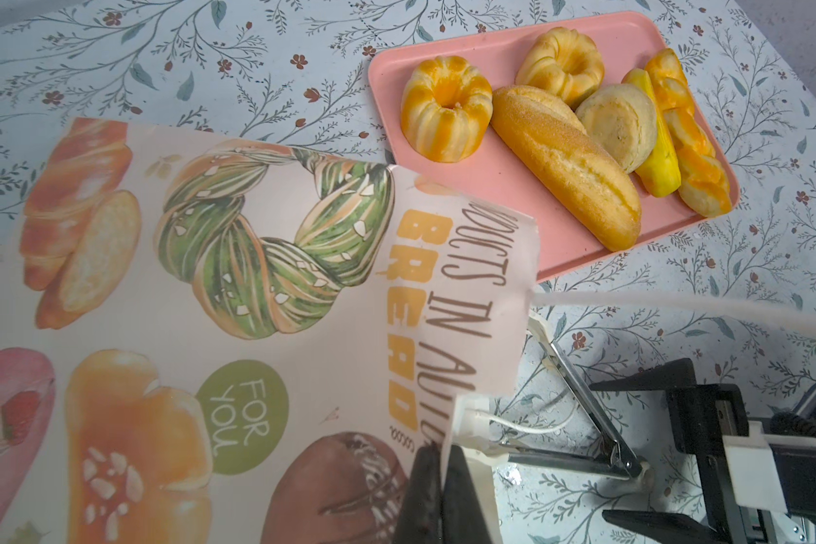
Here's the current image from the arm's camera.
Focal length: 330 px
**Question:** Which is safer from a crop that removes the bottom part of the photo, the round bun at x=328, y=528 or the long loaf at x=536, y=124?
**Answer:** the long loaf

**Question:** If the photo were read like a map with north at the top, which of the long loaf or the round bun would be further south?
**Answer:** the round bun

**Question:** Of the long loaf or the round bun, which one would someone be wrong to call the one on the left in this photo?
**Answer:** the long loaf

**Question:** In image pixels, stepping by dx = x of the long loaf minus x of the round bun moves you which way, left or right?
**Answer:** right

